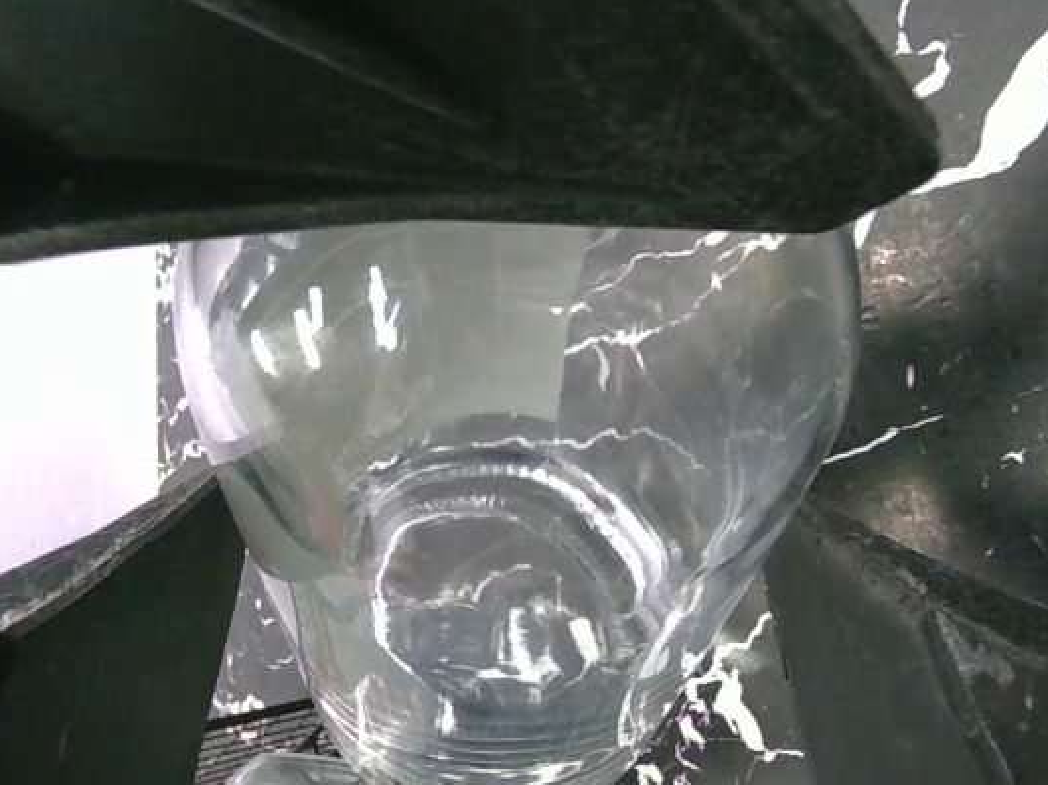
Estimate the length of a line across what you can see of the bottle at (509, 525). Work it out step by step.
Actual span ≈ 7.1 cm
Endpoints: (239, 525), (782, 525)
Apparent span = 782 − 239 = 543 px
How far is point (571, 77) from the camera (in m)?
0.06
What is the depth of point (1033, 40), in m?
0.16
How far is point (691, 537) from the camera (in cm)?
10.7
